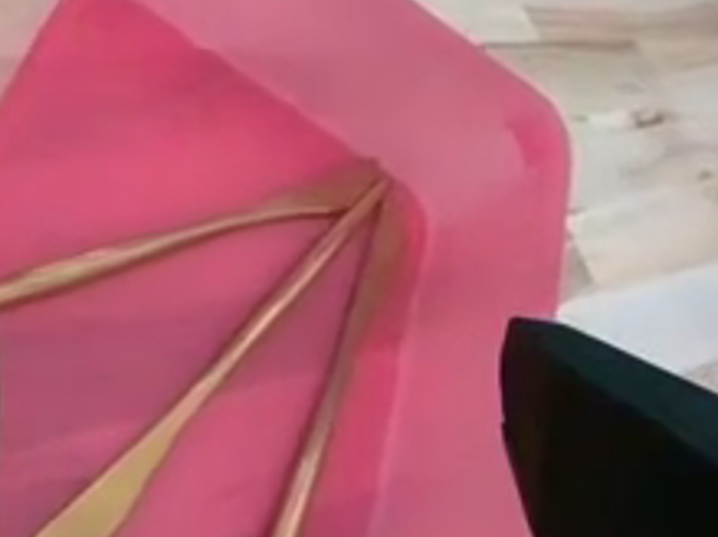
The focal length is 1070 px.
Operator: What is the true 3D distance from the spot at <526, 309> to the spot at <644, 270>?
Robot: Approx. 17.6 cm.
Operator: Depth to the spot at <418, 466>, please.
Robot: Approx. 35.3 cm.
Operator: Find the distance between the spot at <159, 535> and the camera.
Robot: Approx. 30.1 cm.
Operator: Please report the distance between the lens and the spot at <162, 420>.
Robot: Approx. 31.6 cm.
Operator: Which one is deeper in the image, the spot at <526, 309> or the spot at <644, 270>?
Robot: The spot at <644, 270>.
Operator: Depth-wise, which is further back, the spot at <604, 37> or the spot at <303, 221>?
Robot: The spot at <604, 37>.
Operator: Let me check the distance from the spot at <162, 420> to the spot at <604, 37>.
Robot: Approx. 37.2 cm.
